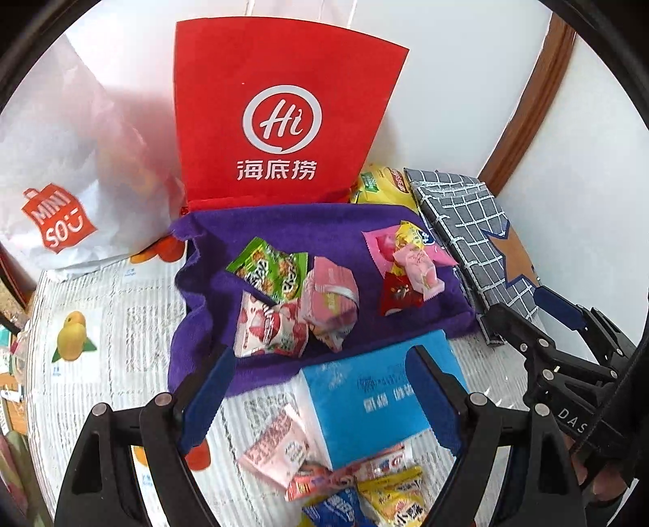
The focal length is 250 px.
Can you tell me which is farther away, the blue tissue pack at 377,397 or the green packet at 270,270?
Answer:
Between the blue tissue pack at 377,397 and the green packet at 270,270, the more distant from the lens is the green packet.
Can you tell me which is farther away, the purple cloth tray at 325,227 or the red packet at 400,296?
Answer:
Between the purple cloth tray at 325,227 and the red packet at 400,296, the more distant from the lens is the purple cloth tray.
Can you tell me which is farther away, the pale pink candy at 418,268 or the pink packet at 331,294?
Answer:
Between the pale pink candy at 418,268 and the pink packet at 331,294, the more distant from the lens is the pale pink candy.
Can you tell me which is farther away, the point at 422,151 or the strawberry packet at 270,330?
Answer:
Between the point at 422,151 and the strawberry packet at 270,330, the more distant from the lens is the point at 422,151.
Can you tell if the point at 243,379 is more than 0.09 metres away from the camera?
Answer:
yep
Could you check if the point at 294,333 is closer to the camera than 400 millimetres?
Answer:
yep
